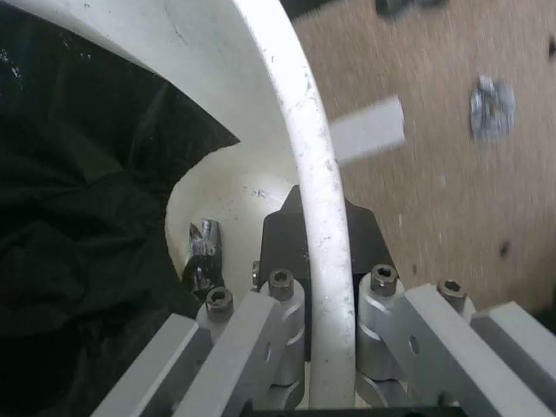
[request] Which is nearer to us in this shot, pixel (x=478, y=232) or pixel (x=323, y=56)?
[reply] Pretty sure it's pixel (x=478, y=232).
[request] Depth reading at pixel (x=432, y=256)? Measure in mm.
[reply] The depth is 389 mm.
[request] Depth estimate for pixel (x=506, y=237), please. Measure in mm.
[reply] 361 mm, roughly.
